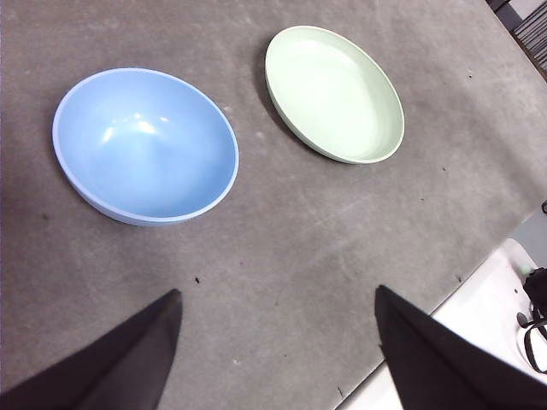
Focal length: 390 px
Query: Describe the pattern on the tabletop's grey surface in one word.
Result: mottled
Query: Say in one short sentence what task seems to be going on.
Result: The gripper seems to be about to handle the dishes on the table.
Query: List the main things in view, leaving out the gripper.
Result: blue bowl, pale green dish, grey tabletop, black cable
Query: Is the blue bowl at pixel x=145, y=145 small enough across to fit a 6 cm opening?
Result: no
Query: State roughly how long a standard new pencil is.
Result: about 19 cm
